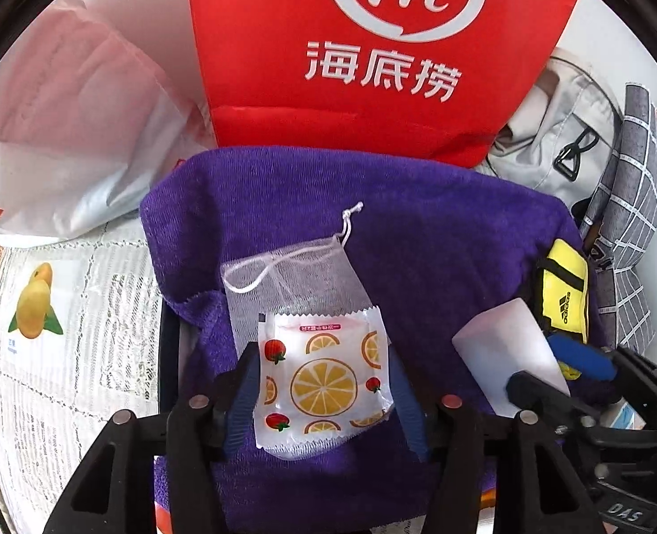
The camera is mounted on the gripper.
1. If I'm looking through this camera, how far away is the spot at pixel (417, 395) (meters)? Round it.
0.08
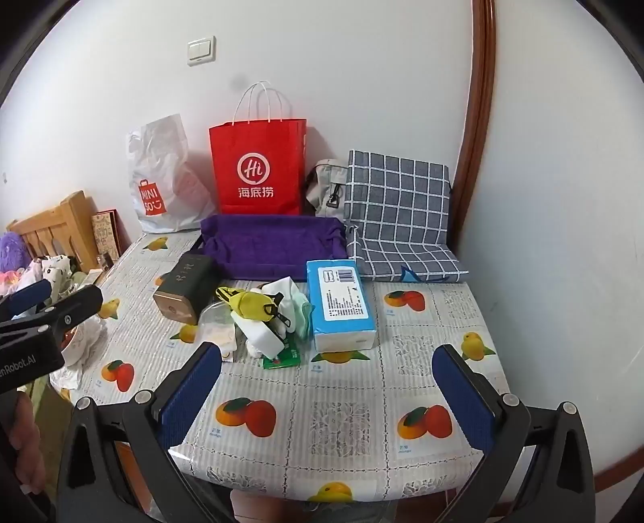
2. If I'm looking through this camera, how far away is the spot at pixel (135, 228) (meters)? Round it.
0.77
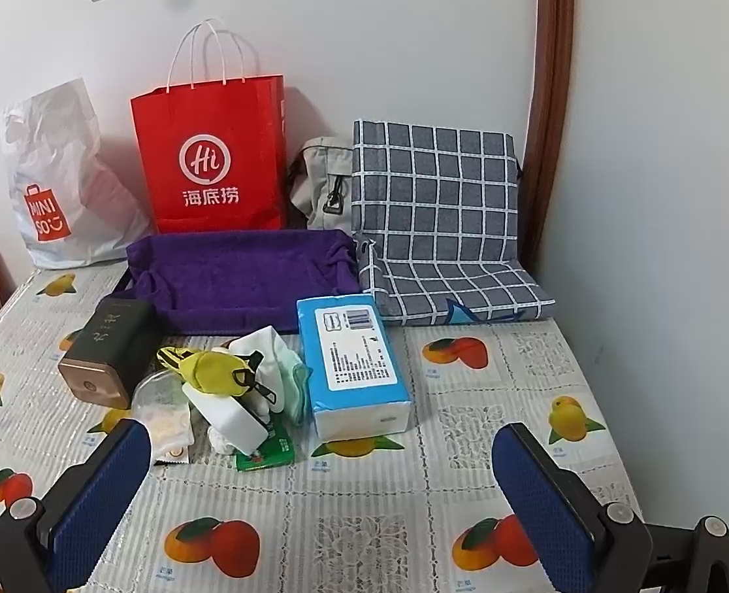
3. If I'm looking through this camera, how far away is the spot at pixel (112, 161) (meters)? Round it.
0.65
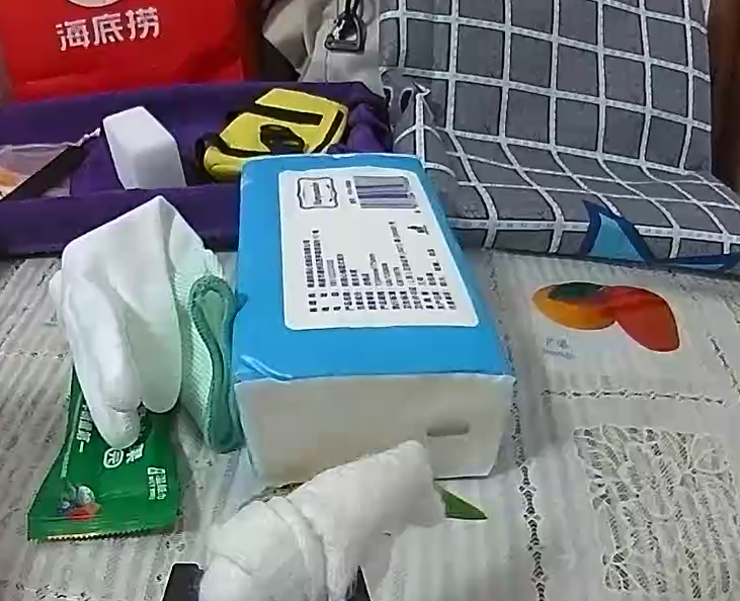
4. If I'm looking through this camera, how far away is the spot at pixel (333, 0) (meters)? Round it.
0.49
